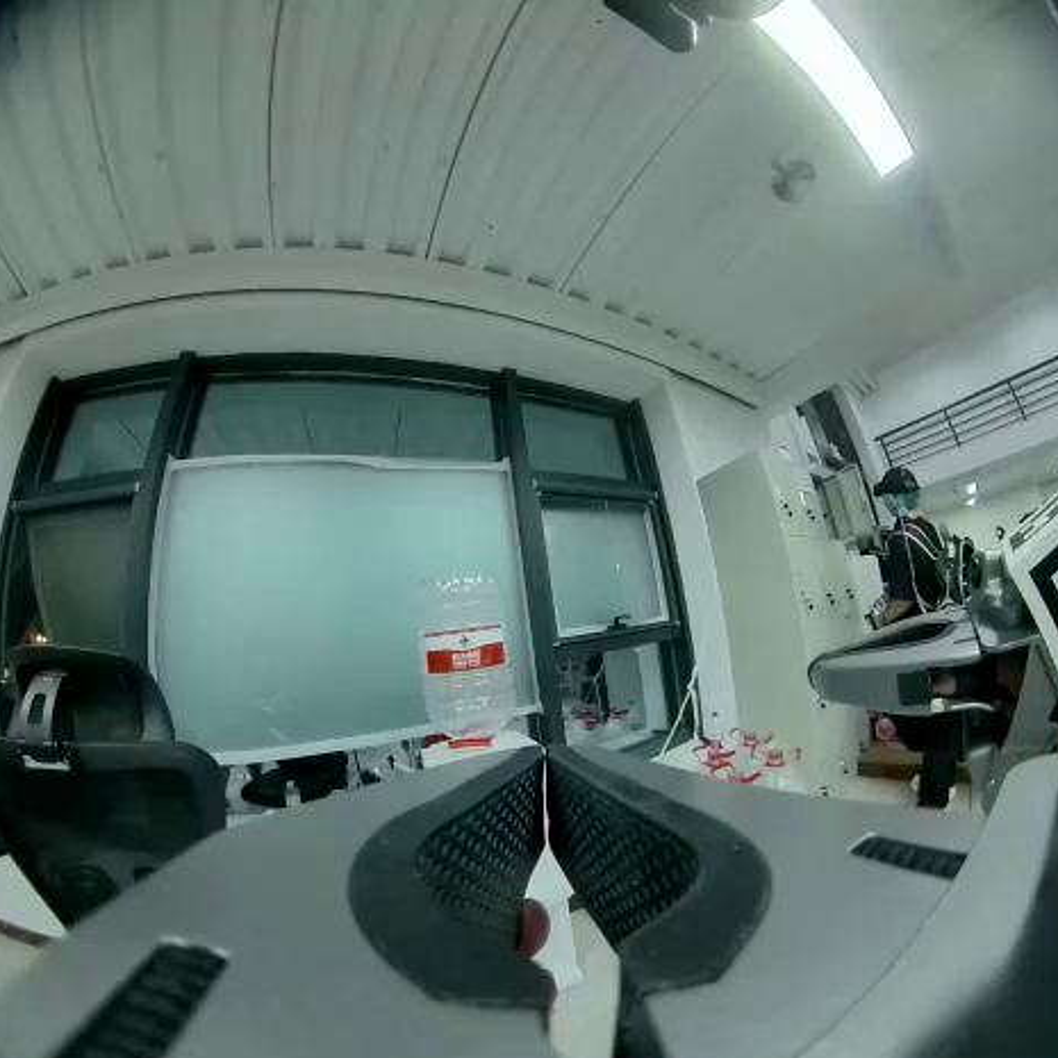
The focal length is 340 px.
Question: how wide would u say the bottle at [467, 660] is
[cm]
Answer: 21.9 cm.

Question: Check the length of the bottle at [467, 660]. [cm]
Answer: 41.4 cm.

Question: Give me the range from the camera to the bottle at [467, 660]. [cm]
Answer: 80.3 cm.

